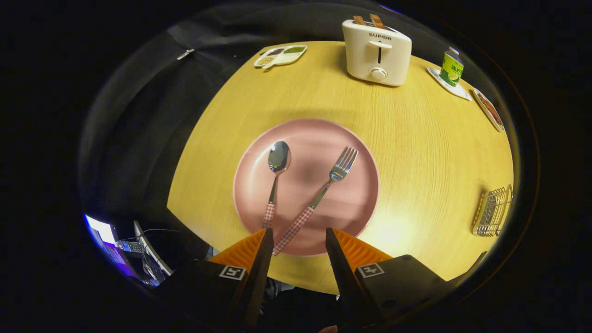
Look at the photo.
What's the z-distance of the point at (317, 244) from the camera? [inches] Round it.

7in

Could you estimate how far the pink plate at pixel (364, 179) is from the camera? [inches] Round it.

7in

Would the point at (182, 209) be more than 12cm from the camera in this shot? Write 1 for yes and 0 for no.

1

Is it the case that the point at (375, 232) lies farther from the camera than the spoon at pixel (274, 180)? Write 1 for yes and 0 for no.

0

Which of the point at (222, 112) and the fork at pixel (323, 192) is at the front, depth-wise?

The fork at pixel (323, 192)

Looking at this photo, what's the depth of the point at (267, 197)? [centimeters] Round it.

22cm

